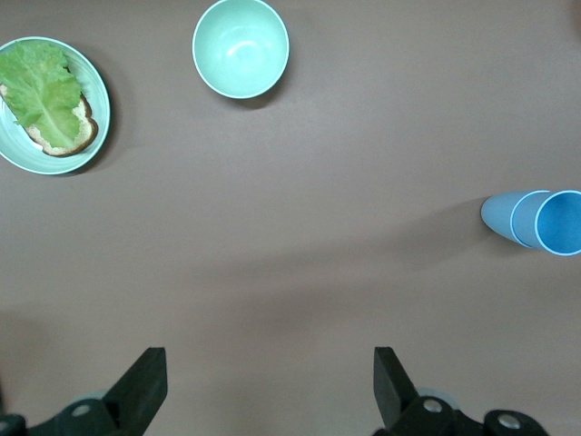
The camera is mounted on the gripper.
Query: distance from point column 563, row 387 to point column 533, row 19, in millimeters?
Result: Approximately 608 millimeters.
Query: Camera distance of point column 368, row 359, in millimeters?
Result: That's 606 millimeters.
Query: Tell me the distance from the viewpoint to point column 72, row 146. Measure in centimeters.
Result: Estimated at 53.6 centimeters.
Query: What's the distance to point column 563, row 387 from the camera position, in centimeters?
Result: Around 60.9 centimeters.
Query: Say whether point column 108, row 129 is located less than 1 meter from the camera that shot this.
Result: yes
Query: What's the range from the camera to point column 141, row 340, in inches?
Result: Estimated at 23.9 inches.
